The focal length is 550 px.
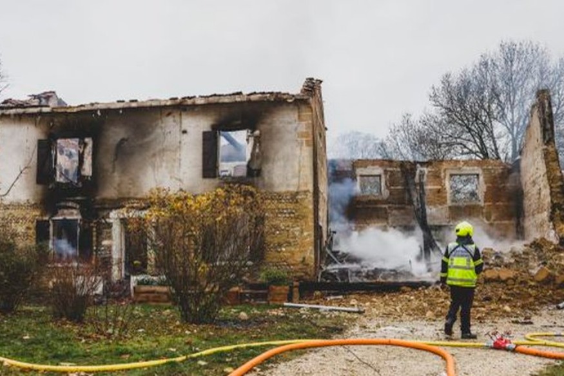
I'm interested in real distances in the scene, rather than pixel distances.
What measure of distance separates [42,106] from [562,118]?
26.7m

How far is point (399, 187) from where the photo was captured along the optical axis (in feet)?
80.9

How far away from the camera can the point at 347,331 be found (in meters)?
9.12

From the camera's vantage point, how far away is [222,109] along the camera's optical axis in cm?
1770

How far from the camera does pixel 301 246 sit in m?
16.4

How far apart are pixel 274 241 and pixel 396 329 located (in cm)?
758

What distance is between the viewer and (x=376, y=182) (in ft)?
106

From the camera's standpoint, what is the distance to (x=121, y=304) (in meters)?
13.4

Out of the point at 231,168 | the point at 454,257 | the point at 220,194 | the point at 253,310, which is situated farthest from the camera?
the point at 231,168

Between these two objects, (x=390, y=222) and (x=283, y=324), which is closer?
(x=283, y=324)

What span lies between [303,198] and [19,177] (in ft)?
31.6

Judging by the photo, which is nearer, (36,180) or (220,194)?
(220,194)

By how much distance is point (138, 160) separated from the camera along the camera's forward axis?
17.9 meters

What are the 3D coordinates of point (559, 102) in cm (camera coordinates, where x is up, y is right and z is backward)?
(473, 1532, -3056)

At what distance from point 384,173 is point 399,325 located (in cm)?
1542

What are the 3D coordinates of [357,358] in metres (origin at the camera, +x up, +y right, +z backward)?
(-1.99, 0.88, -6.45)

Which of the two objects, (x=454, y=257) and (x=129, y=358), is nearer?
(x=129, y=358)

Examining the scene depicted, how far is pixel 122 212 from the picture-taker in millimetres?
17547

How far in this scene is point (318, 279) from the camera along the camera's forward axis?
1691 centimetres

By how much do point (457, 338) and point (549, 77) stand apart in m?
27.3

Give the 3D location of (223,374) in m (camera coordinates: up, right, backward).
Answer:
(-1.87, -0.58, -5.56)

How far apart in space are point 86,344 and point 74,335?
89cm

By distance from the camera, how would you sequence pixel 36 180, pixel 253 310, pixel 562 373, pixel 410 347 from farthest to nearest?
pixel 36 180, pixel 253 310, pixel 410 347, pixel 562 373
